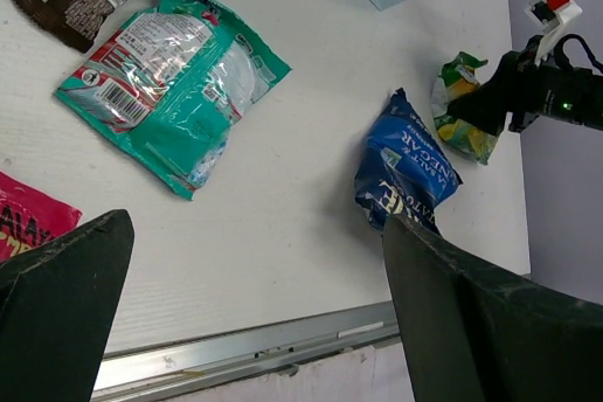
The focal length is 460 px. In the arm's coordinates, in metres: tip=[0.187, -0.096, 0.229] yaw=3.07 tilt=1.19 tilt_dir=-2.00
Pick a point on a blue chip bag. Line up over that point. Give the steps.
Blue chip bag: pixel (406, 177)
Going straight down, the gripper lands at: (59, 235)
Error right in the image ~ 0.331 m
Error up in the image ~ 0.067 m
Image right, in the arm's axes = (cos(yaw), sin(yaw)) = (cos(3.07), sin(3.07)) = (-0.997, 0.072)
Image up, in the arm's axes = (-sin(yaw), cos(yaw)) = (-0.072, -0.997)
Move = error right * image right + error up * image up = 0.331 * (-0.997, 0.072) + 0.067 * (-0.072, -0.997) = (-0.335, -0.043) m
Target = tip + move = (0.187, -0.096) + (-0.335, -0.043) = (-0.148, -0.139) m
Length of the move = sqrt((-0.335)**2 + (-0.043)**2) = 0.338 m
Already lined up (within 0.02 m)? 0.338 >= 0.02, so no
